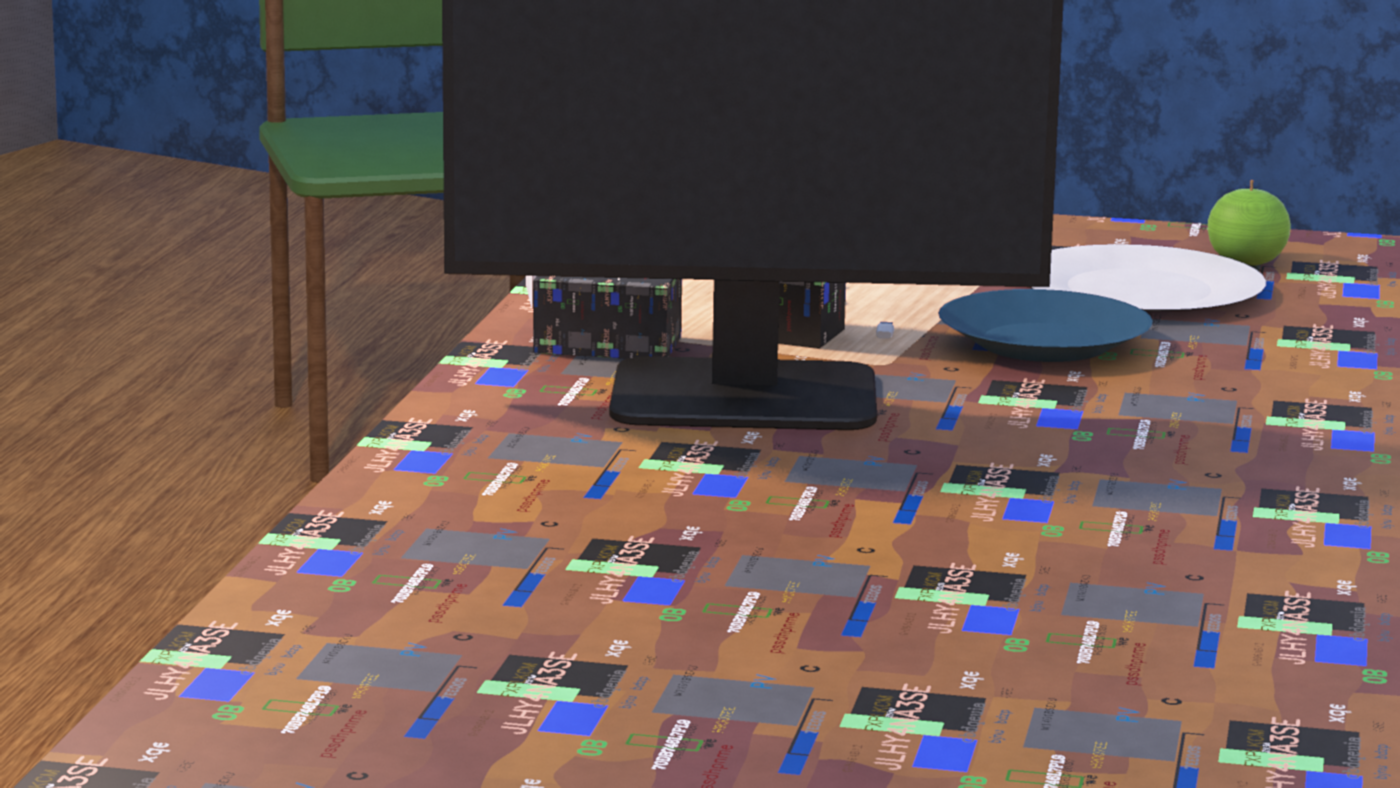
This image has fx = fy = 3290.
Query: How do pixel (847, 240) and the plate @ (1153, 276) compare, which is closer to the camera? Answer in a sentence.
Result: The nearer to the camera, of pixel (847, 240) and the plate @ (1153, 276), is pixel (847, 240).
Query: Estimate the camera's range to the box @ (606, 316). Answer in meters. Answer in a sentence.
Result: Looking through the camera, the box @ (606, 316) is about 2.85 m away.
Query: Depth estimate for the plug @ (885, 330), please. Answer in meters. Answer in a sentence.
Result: Along the camera's viewing axis, the plug @ (885, 330) is 2.93 m out.
